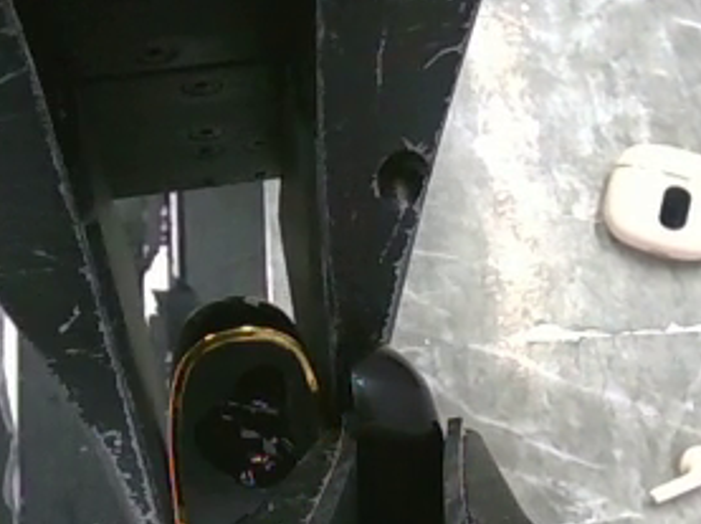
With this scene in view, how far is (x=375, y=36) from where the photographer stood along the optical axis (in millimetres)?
123

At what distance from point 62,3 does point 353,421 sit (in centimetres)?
6.7

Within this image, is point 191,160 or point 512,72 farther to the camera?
point 512,72

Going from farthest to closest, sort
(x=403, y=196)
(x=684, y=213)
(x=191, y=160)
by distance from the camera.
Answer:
1. (x=684, y=213)
2. (x=191, y=160)
3. (x=403, y=196)

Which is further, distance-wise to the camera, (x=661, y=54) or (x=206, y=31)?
(x=661, y=54)

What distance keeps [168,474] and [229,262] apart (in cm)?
26.9

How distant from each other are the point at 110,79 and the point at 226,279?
0.904 ft

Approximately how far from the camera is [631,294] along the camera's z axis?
420 mm

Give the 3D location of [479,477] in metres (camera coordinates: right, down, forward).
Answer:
(0.016, 0.026, 0.119)

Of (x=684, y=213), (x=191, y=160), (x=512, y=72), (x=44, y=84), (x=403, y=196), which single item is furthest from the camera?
(x=512, y=72)

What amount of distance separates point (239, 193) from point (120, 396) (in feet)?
0.941

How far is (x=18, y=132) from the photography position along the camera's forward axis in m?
0.124

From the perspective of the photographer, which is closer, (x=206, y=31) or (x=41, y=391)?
(x=206, y=31)

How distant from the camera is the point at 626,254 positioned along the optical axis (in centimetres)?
42.4

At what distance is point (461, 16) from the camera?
0.405 feet

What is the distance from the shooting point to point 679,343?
16.33 inches

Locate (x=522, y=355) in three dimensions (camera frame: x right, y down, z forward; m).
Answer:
(0.073, 0.040, 0.414)

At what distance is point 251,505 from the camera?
15.5cm

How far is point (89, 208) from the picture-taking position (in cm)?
13.6

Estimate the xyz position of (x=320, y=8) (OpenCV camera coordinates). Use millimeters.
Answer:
(-3, -29, 118)

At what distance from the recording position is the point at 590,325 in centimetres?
41.7

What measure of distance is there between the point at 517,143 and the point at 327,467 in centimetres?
33.0

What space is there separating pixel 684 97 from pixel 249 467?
0.347 m
